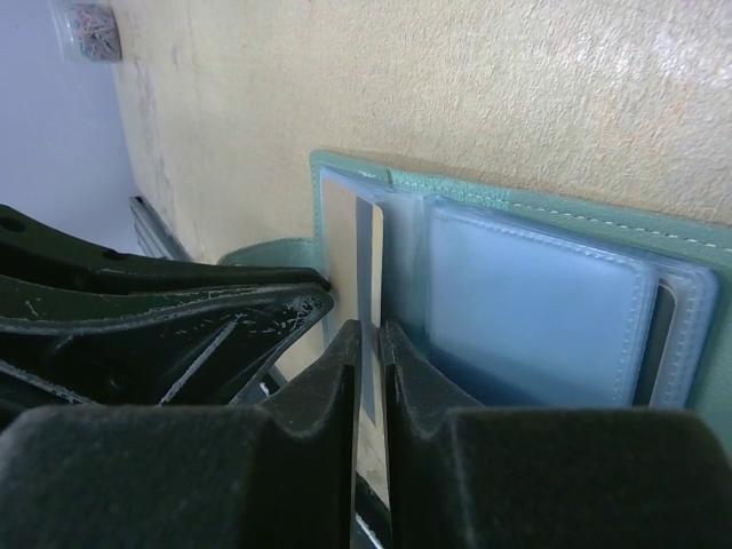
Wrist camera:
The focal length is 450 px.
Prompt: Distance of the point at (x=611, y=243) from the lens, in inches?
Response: Approximately 3.5 in.

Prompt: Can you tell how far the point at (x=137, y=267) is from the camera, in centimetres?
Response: Looks like 16.6 cm.

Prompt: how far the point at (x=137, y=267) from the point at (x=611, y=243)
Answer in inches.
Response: Straight line: 6.1 in.

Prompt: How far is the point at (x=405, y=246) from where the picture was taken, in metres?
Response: Somewhere near 0.137 m.

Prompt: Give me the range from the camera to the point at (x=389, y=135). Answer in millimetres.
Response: 142 mm or so.

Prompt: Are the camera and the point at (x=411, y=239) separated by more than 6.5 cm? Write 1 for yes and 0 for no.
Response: 1

